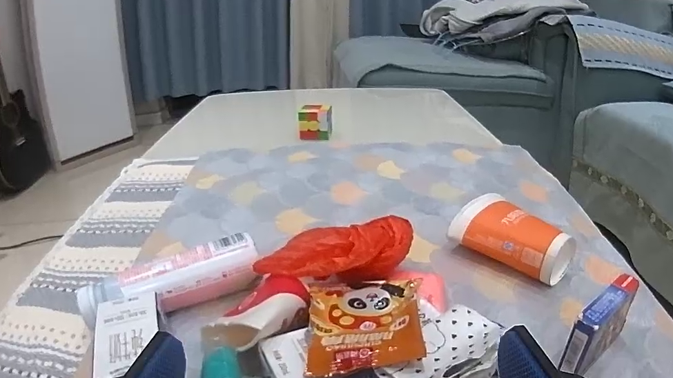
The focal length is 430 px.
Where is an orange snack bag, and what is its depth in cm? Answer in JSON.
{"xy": [367, 325], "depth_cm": 28.8}
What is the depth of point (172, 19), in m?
2.011
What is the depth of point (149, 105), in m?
2.226
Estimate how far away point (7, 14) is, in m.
1.405
